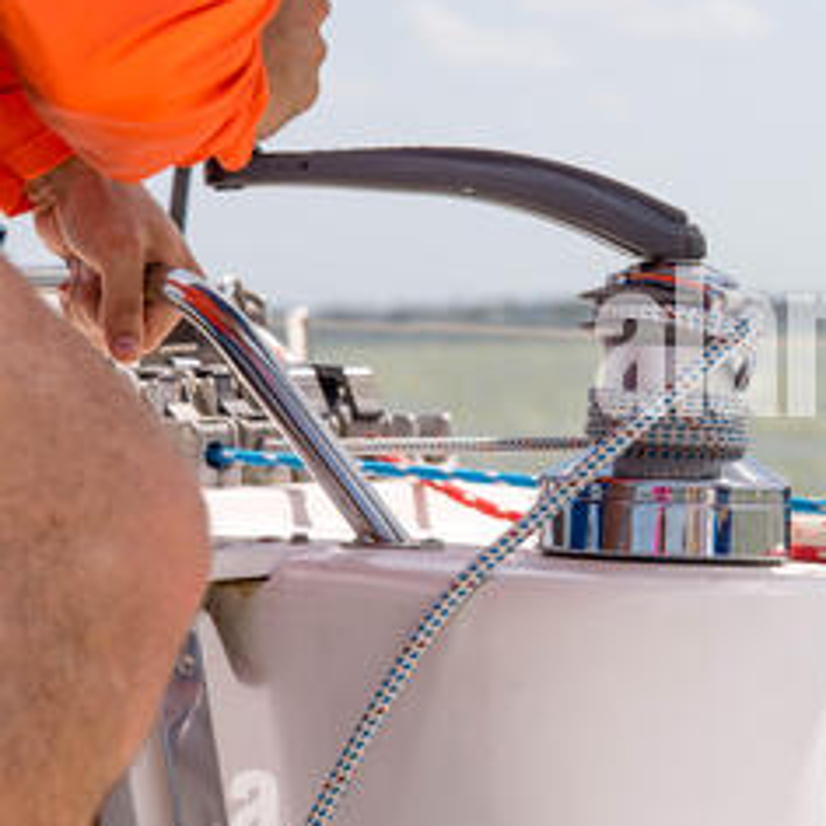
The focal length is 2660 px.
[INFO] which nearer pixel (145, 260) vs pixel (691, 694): pixel (691, 694)
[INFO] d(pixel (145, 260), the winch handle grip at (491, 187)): 0.26 m
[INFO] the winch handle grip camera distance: 1.47 m
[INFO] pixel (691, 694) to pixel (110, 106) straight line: 0.47 m
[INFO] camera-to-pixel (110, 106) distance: 1.45 m
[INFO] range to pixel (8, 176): 1.60 m
